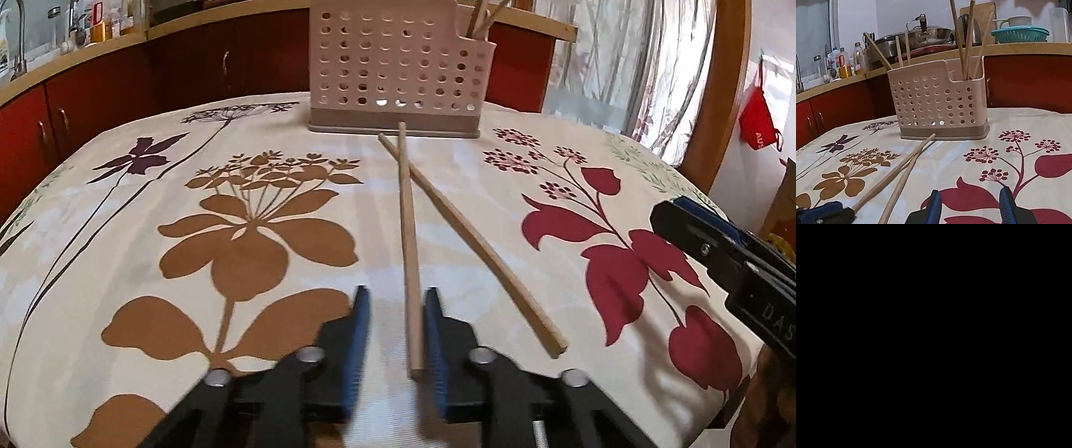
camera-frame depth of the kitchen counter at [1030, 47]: 52 cm
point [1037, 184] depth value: 18 cm
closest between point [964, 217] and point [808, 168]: point [964, 217]
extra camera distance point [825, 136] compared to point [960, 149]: 30 cm
